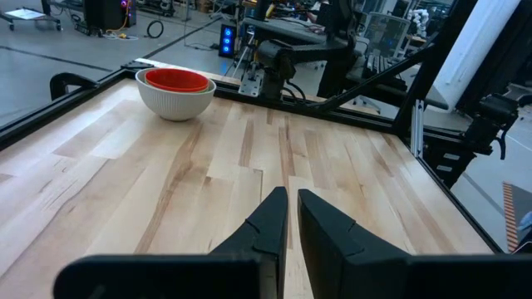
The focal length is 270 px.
distance from fingertips to the pale white bowl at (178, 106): 0.426 m
